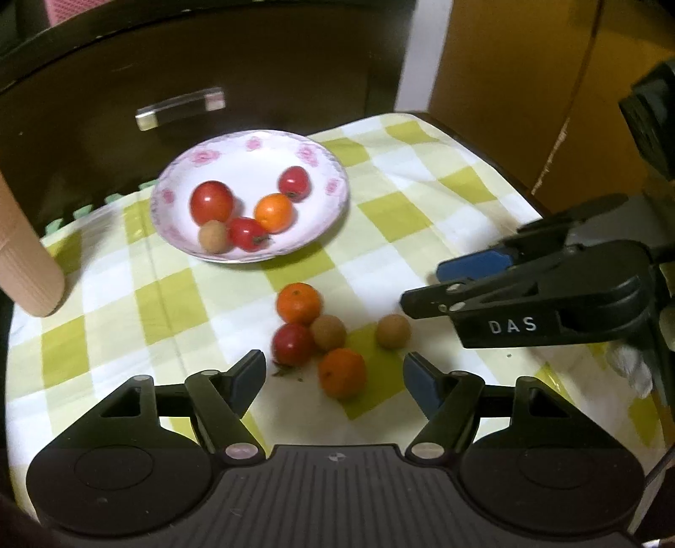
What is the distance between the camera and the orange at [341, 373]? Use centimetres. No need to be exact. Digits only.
19
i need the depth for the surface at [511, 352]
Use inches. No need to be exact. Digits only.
9
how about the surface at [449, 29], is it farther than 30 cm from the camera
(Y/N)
Y
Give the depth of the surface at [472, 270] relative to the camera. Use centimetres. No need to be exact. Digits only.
19
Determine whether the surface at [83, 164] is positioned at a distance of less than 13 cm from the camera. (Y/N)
N
